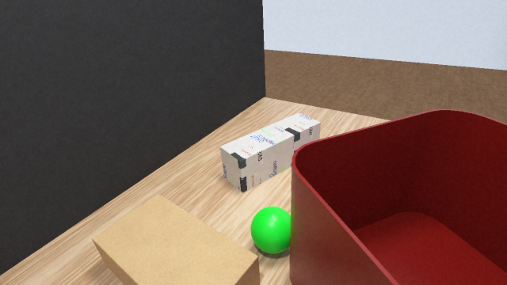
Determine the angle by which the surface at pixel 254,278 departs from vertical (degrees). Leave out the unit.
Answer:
0
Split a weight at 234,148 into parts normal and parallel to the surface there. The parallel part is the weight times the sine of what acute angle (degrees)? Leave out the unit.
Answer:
0
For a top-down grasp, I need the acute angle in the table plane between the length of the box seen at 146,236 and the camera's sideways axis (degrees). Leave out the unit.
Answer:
37
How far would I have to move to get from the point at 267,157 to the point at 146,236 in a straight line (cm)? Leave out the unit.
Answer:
25
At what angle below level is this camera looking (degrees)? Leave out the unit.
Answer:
31
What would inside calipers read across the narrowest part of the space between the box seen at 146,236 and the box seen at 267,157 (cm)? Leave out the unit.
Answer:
13
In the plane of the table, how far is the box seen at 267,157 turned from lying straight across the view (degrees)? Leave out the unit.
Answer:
38
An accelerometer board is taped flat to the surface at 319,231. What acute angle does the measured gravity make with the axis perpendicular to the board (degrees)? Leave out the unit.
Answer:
90
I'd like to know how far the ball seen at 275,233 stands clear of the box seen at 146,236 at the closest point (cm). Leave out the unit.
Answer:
3
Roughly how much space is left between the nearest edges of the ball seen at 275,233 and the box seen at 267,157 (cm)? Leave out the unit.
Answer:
10
